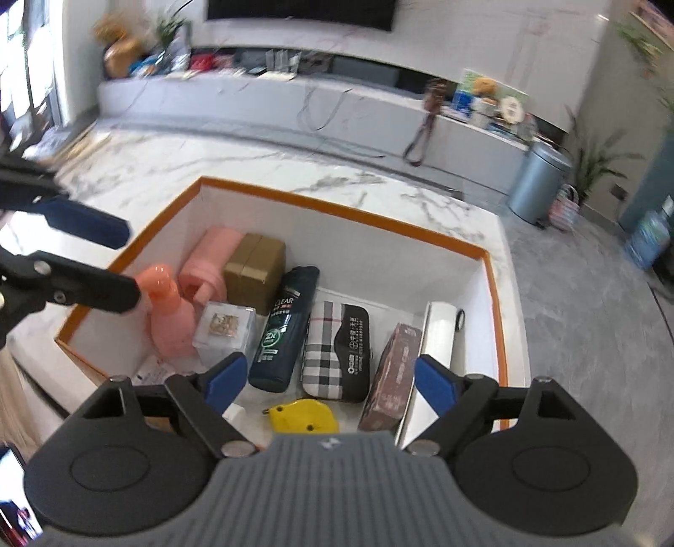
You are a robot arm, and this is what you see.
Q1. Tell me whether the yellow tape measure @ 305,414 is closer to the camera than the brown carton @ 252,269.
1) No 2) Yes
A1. 2

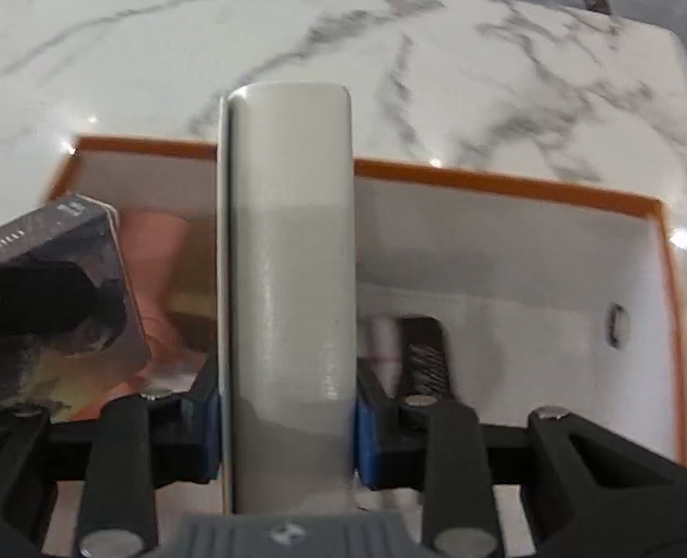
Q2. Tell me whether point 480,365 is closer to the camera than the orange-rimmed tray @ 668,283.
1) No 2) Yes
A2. 1

